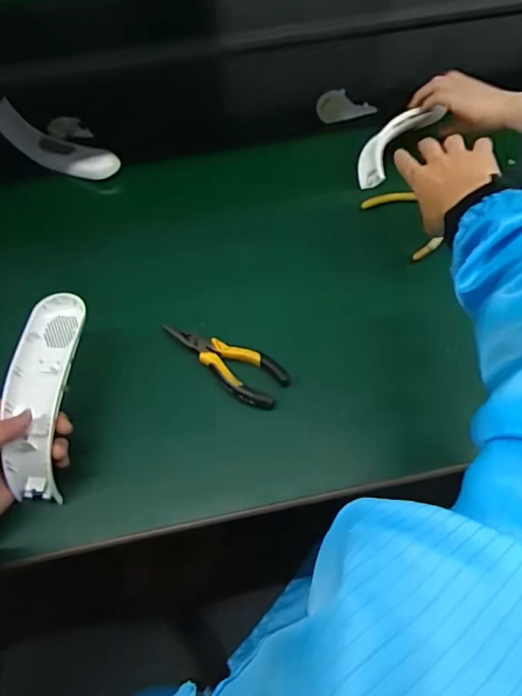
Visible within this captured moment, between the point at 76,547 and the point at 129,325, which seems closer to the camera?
the point at 76,547

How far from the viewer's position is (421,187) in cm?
51.0

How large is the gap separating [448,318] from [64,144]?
59.6 cm

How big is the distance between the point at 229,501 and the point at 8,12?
116.5cm

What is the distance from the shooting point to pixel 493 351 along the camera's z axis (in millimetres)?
327

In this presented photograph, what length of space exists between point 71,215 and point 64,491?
40.4 cm

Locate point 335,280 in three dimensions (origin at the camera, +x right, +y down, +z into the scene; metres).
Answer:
(0.091, -0.082, 0.609)

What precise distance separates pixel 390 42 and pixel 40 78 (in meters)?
0.642

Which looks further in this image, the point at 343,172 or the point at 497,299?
the point at 343,172

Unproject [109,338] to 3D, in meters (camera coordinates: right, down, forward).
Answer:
(-0.173, -0.010, 0.564)

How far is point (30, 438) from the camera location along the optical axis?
442 mm

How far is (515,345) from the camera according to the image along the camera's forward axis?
0.311m

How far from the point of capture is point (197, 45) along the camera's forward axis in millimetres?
910

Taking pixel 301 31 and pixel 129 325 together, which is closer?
pixel 129 325

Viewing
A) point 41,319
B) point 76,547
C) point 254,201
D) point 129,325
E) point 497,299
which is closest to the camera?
point 497,299

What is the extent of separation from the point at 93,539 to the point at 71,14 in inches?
43.88

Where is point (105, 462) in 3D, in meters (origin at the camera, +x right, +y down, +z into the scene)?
(-0.154, 0.113, 0.486)

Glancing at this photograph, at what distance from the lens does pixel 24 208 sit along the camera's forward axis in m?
0.705

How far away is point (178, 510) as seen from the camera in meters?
0.457

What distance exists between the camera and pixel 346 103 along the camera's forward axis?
2.492ft

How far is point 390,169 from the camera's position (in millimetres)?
673

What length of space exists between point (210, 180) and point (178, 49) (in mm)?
364

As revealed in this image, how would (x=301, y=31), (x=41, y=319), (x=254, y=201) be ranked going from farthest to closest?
(x=301, y=31), (x=254, y=201), (x=41, y=319)
